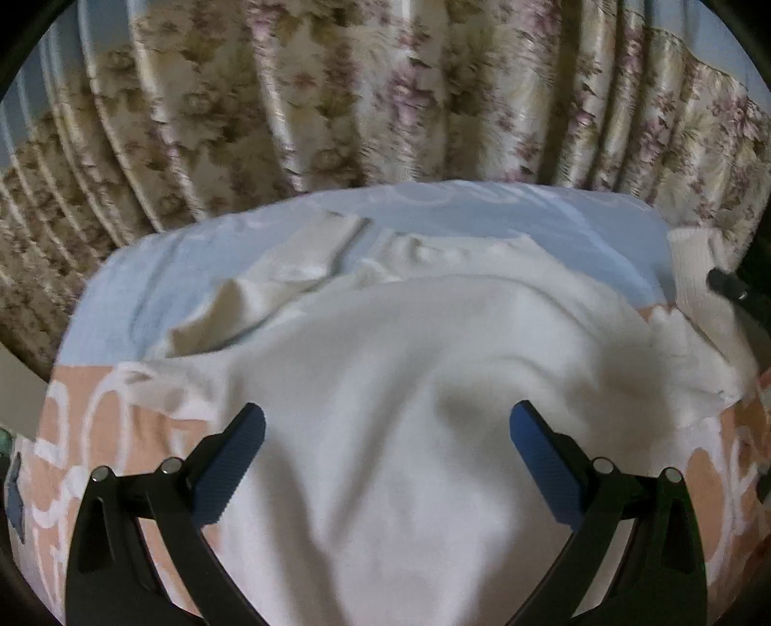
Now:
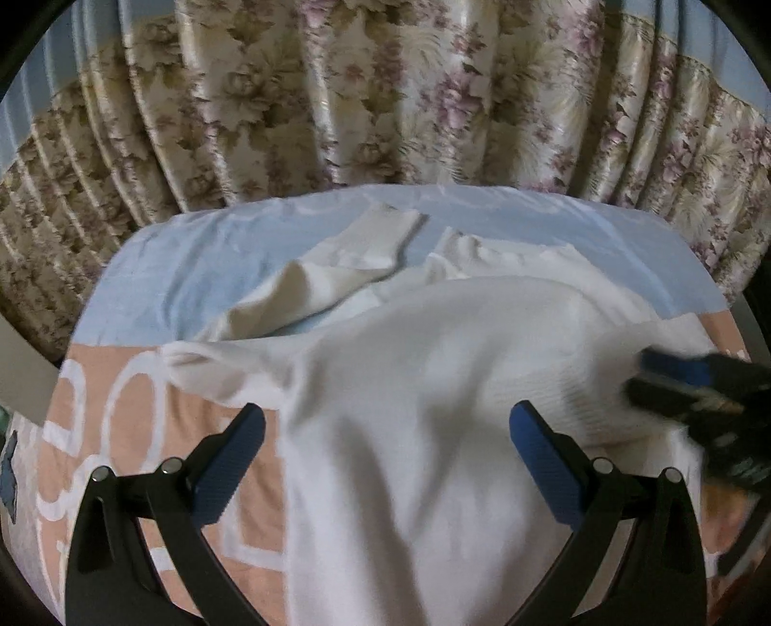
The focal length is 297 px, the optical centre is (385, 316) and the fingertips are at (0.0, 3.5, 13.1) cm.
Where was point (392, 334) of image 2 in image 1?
[305, 346]
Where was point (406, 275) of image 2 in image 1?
[337, 283]
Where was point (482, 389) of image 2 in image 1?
[405, 396]
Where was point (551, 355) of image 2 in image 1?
[490, 356]
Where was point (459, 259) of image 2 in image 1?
[395, 261]
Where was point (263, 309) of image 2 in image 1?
[203, 327]
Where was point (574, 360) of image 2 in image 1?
[522, 357]
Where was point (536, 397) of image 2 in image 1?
[473, 399]
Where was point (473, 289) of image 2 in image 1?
[399, 293]
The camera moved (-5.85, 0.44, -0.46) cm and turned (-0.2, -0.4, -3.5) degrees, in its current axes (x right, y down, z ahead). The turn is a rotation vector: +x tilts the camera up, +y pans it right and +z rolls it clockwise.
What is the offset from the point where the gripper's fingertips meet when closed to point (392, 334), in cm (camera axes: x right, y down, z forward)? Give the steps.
Same point in image 1: (305, 346)
Lens distortion: small
Without the rotation = (305, 346) rotated by (0.2, 0.4, 3.5) degrees = (306, 340)
Disparity in x = 306 - 392 = -86 px
Pixels from centre = 306 - 385 = -79 px
Depth = (focal length · move right - pixels from centre · move ahead) / disparity = (297 · (-5.85) - (-79) · (-0.46)) / (-86) = (-1737.45 - 36.34) / (-86) = -1773.79 / (-86) = 20.6 cm
Right of the camera = (x - centre x) · depth / focal length = (392 - 385) · 20.6 / 297 = 0.5 cm
Down from the camera = (y - centre y) · depth / focal length = (334 - 316) · 20.6 / 297 = 1.2 cm
Offset = (right, down, depth) - fingertips = (0.5, 1.2, 20.6) - (0.0, 3.5, 13.1) = (0.5, -2.3, 7.5) cm
Would closing now pinch that exact spot? no
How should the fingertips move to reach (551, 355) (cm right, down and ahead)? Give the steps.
Same point in image 1: (490, 356)
Lens distortion: too large to triangulate
Estimated depth ≈ 20.7 cm
Right of the camera ≈ 13.0 cm
Down from the camera ≈ 3.0 cm
Offset = (right, down, depth) - fingertips = (13.0, 3.0, 20.7) - (0.0, 3.5, 13.1) = (13.0, -0.5, 7.6) cm
Would closing now pinch that exact spot? no
